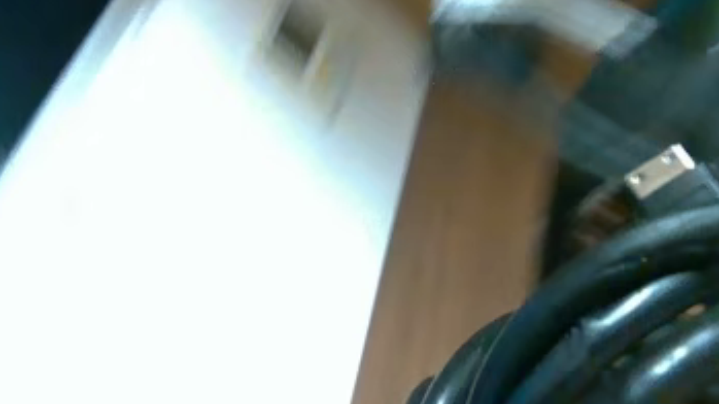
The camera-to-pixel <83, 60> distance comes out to six hundred ninety-six millimetres.
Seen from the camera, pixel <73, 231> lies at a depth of six hundred three millimetres.
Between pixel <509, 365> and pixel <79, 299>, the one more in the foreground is pixel <509, 365>.
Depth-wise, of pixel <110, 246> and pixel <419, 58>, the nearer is pixel <110, 246>.
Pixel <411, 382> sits six hundred eighty millimetres from the camera.
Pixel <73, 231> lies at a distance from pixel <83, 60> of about one hundred eighty-eight millimetres.
